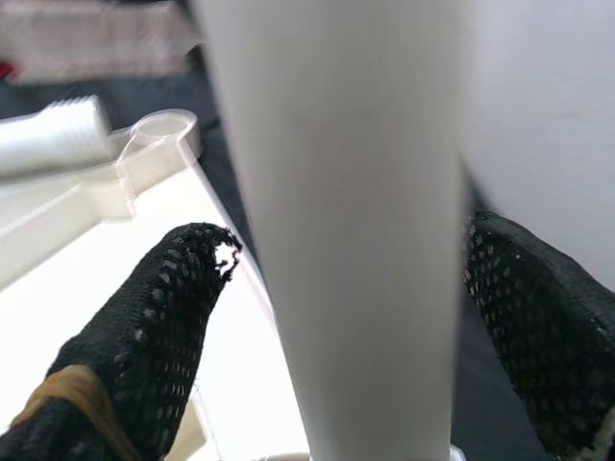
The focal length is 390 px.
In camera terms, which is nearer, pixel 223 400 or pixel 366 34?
pixel 366 34

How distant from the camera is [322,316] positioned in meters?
0.070

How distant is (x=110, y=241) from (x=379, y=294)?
0.934ft

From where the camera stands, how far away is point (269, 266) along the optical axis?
0.244 ft

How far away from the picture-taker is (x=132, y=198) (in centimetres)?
32.6

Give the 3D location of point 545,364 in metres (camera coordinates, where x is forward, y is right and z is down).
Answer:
(0.066, 0.041, 0.023)

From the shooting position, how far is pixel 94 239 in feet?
0.980

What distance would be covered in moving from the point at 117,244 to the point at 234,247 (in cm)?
23.0

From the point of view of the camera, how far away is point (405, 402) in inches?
3.00

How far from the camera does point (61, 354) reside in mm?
57

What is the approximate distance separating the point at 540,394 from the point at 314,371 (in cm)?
4.0

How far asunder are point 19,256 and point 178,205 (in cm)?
11.7

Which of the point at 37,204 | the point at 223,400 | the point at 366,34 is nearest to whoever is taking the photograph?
the point at 366,34

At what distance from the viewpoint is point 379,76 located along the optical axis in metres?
0.058

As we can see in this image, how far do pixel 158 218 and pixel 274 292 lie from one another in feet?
0.878

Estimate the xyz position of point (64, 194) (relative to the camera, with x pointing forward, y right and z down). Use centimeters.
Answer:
(30.9, -19.1, -2.6)

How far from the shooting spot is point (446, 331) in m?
0.076

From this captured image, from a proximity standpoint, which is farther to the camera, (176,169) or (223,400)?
(176,169)

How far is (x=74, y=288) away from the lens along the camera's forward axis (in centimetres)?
26.5

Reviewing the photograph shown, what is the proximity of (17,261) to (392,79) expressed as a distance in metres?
0.311

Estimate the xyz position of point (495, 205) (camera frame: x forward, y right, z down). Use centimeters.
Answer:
(34.8, 17.0, -2.0)

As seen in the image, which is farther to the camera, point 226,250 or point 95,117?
point 95,117

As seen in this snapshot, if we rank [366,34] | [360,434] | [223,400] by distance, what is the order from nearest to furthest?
1. [366,34]
2. [360,434]
3. [223,400]
